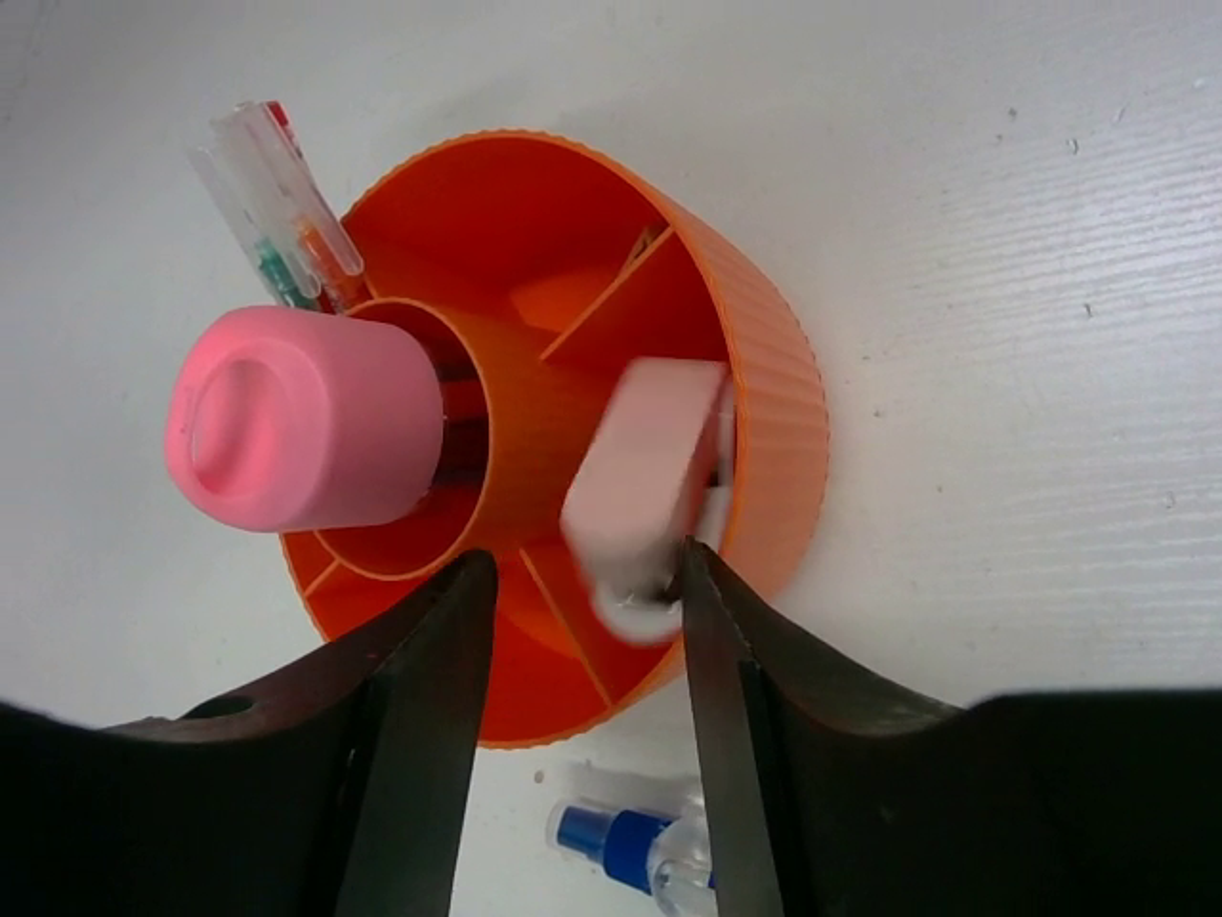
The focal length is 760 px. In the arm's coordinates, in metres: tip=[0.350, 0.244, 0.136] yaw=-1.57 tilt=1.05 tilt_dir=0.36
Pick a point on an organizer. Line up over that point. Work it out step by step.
Organizer: pixel (520, 234)
Spot straight below the gripper: (598, 560)
Error right in the image ≈ -0.055 m
Error up in the image ≈ 0.093 m
Image right, in the arm's axes = (cos(yaw), sin(yaw)) = (cos(-1.57), sin(-1.57)) = (0.001, -1.000)
Image up, in the arm's axes = (-sin(yaw), cos(yaw)) = (1.000, 0.001)
Move = error right * image right + error up * image up = -0.055 * (0.001, -1.000) + 0.093 * (1.000, 0.001) = (0.093, 0.055) m
Goal = tip + move = (0.350, 0.244) + (0.093, 0.055) = (0.443, 0.299) m
Length of the move = sqrt(0.093^2 + 0.055^2) = 0.108 m
Lined up already (within 0.02 m)? 0.108 >= 0.02, so no
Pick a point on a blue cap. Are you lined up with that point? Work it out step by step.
Blue cap: pixel (613, 839)
Spot straight below the gripper: (598, 560)
Error right in the image ≈ -0.052 m
Error up in the image ≈ -0.097 m
Image right, in the arm's axes = (cos(yaw), sin(yaw)) = (cos(-1.57), sin(-1.57)) = (0.001, -1.000)
Image up, in the arm's axes = (-sin(yaw), cos(yaw)) = (1.000, 0.001)
Move = error right * image right + error up * image up = -0.052 * (0.001, -1.000) + (-0.097) * (1.000, 0.001) = (-0.097, 0.052) m
Goal = tip + move = (0.350, 0.244) + (-0.097, 0.052) = (0.253, 0.296) m
Length of the move = sqrt((-0.097)^2 + 0.052^2) = 0.110 m
Lined up (within 0.02 m)? 0.110 >= 0.02, so no
